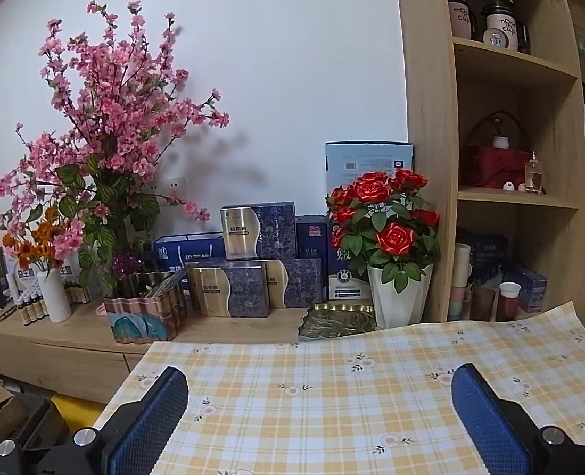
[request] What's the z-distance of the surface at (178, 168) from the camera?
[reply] 110.7 centimetres.
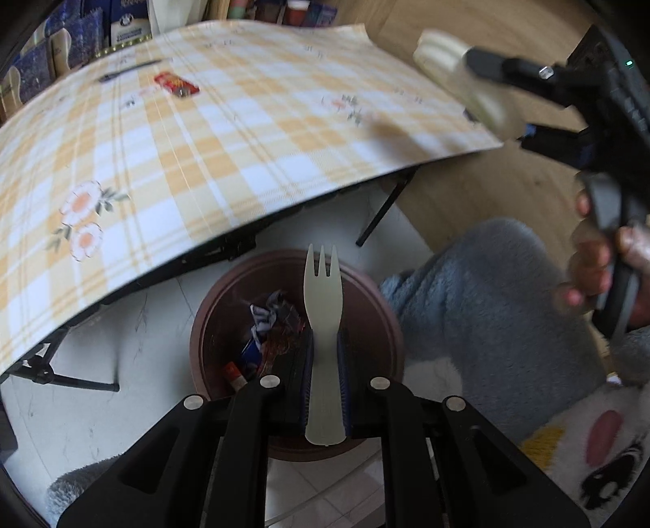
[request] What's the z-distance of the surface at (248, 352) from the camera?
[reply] 36.1 centimetres.
